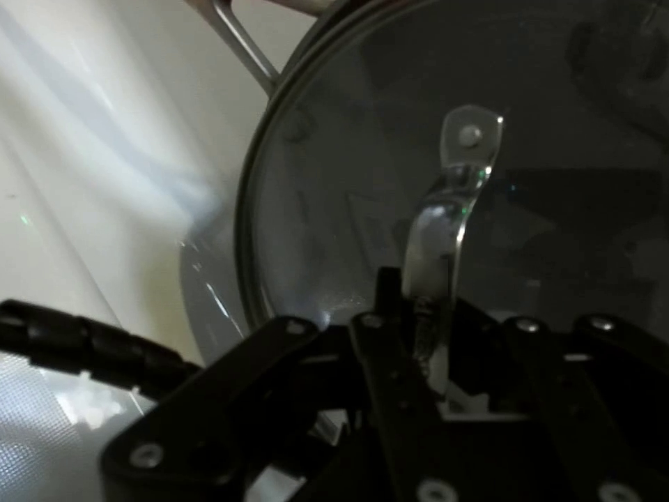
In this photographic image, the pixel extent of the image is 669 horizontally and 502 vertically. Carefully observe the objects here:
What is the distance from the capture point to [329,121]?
0.646 ft

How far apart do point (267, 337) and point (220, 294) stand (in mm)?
216

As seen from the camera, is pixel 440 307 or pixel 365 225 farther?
pixel 365 225

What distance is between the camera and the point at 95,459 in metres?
0.20

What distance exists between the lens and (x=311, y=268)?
220 mm

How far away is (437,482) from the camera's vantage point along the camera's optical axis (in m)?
0.07

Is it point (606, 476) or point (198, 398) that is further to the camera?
point (198, 398)

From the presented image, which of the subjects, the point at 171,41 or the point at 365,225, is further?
the point at 171,41

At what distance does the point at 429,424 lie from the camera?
0.280 feet

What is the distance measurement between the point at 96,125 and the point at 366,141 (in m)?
0.21

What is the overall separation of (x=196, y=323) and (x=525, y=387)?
24.6 centimetres

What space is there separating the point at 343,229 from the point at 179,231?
15.5 cm

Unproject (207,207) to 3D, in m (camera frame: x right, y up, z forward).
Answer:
(-0.085, 0.029, 0.337)

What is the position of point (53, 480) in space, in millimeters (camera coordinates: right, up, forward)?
(-107, -87, 188)

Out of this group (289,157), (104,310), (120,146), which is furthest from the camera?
(120,146)

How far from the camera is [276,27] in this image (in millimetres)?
295

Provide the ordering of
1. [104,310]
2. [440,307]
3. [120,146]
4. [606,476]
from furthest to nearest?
[120,146] → [104,310] → [440,307] → [606,476]

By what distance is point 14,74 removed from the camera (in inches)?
11.79

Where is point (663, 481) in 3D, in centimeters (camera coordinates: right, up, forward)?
(4.6, -3.2, 7.4)

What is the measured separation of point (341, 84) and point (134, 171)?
18.6 centimetres

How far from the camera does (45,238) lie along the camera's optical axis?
0.719ft

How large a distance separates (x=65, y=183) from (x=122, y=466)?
0.26 metres

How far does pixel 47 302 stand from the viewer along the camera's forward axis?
210 mm
